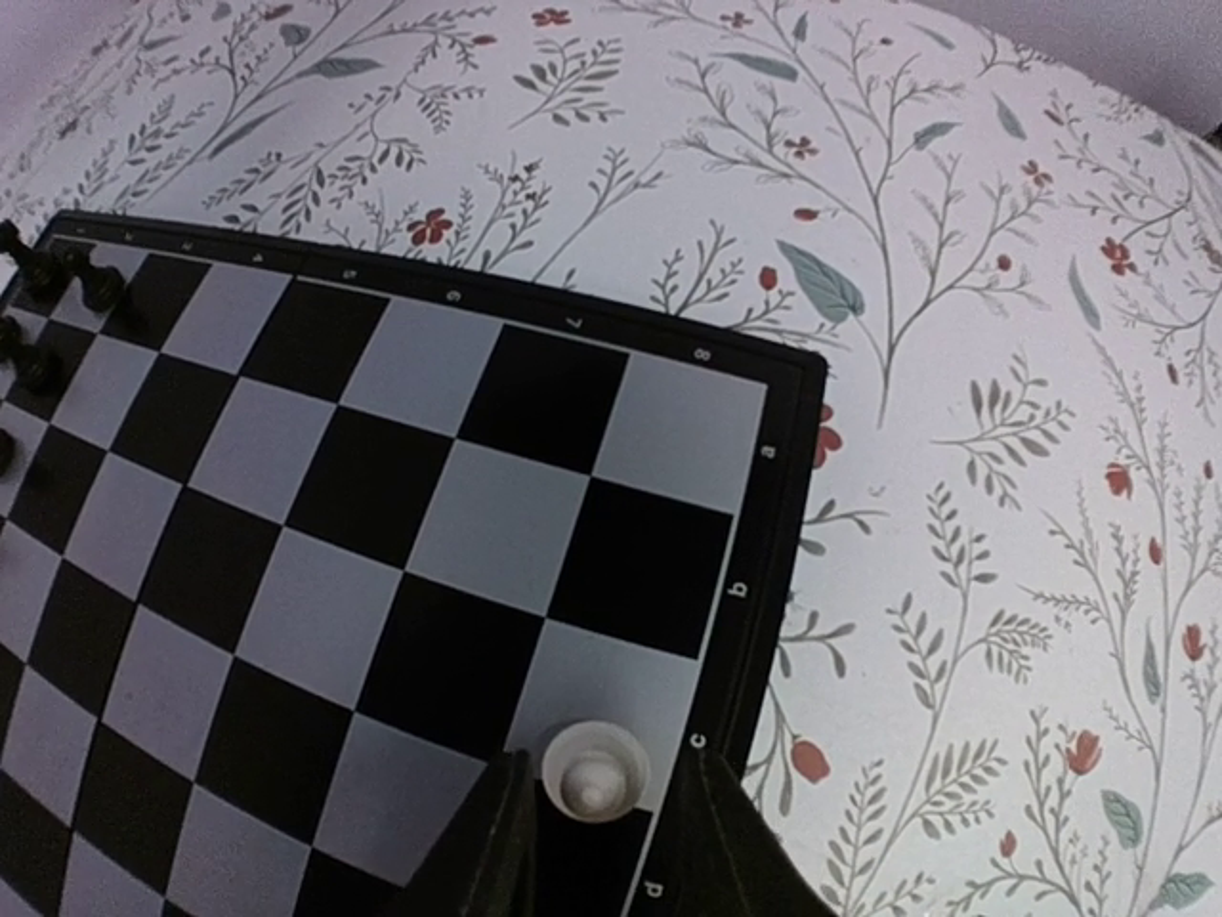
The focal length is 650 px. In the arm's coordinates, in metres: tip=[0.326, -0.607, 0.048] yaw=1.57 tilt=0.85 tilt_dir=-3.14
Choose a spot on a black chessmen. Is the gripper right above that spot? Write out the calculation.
Black chessmen: pixel (104, 287)
Where the gripper would land: (608, 779)
Error right in the image ≈ -0.156 m
Error up in the image ≈ 0.118 m
Image right, in the arm's axes = (cos(yaw), sin(yaw)) = (cos(1.57), sin(1.57)) = (0.001, 1.000)
Image up, in the arm's axes = (-sin(yaw), cos(yaw)) = (-1.000, 0.001)
Move = error right × image right + error up × image up = -0.156 × (0.001, 1.000) + 0.118 × (-1.000, 0.001) = (-0.118, -0.156) m
Goal = tip + move = (0.326, -0.607) + (-0.118, -0.156) = (0.208, -0.763) m
Length of the move = √((-0.118)² + (-0.156)²) = 0.196 m
Lined up (within 0.02 m)? 0.196 ≥ 0.02, so no
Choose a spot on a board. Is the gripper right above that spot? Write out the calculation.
Board: pixel (363, 520)
Where the gripper would land: (608, 779)
Error right in the image ≈ -0.053 m
Error up in the image ≈ 0.049 m
Image right, in the arm's axes = (cos(yaw), sin(yaw)) = (cos(1.57), sin(1.57)) = (0.001, 1.000)
Image up, in the arm's axes = (-sin(yaw), cos(yaw)) = (-1.000, 0.001)
Move = error right × image right + error up × image up = -0.053 × (0.001, 1.000) + 0.049 × (-1.000, 0.001) = (-0.049, -0.053) m
Goal = tip + move = (0.326, -0.607) + (-0.049, -0.053) = (0.277, -0.660) m
Length of the move = √((-0.049)² + (-0.053)²) = 0.072 m
Lined up (within 0.02 m)? 0.072 ≥ 0.02, so no
